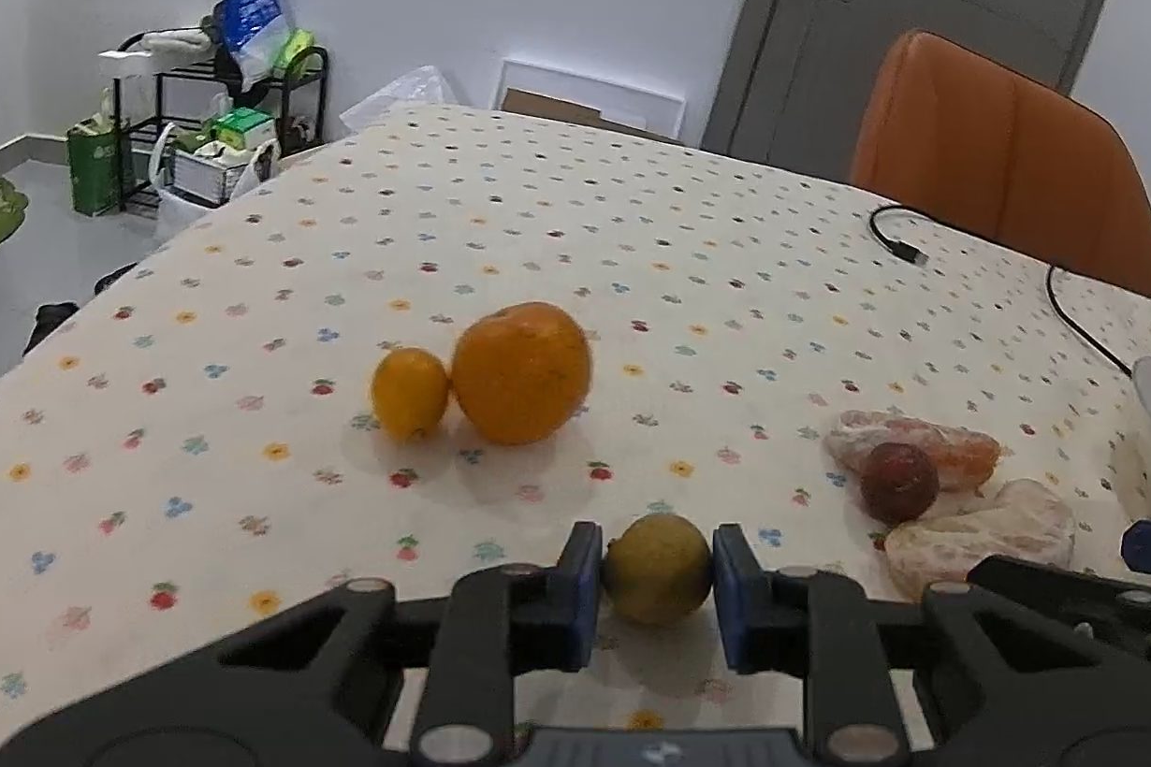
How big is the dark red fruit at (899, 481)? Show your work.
Physical size: about 2.6 cm
Opposite edges: (899, 442), (899, 523)
Size in pixels = 523 - 442 = 81 px
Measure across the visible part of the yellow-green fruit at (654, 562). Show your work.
Physical size: about 2.3 cm
Opposite edges: (636, 521), (680, 619)
Size in pixels = sqrt((680 - 636)^2 + (619 - 521)^2) = 107 px
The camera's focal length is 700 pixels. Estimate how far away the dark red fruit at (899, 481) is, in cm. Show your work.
Depth = focal length * physical size / size in pixels = 700 * 2.6 / 81 = 22.5 cm
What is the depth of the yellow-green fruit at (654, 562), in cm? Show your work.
Depth = focal length * physical size / size in pixels = 700 * 2.3 / 107 = 15.0 cm
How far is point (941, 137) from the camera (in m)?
0.60
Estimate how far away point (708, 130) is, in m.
1.63
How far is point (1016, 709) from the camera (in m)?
0.06
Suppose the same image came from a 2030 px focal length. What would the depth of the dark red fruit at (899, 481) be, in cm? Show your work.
Depth = focal length * physical size / size in pixels = 2030 * 2.6 / 81 = 65.2 cm
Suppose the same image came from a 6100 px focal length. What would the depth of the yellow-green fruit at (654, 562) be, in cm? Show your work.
Depth = focal length * physical size / size in pixels = 6100 * 2.3 / 107 = 131.1 cm
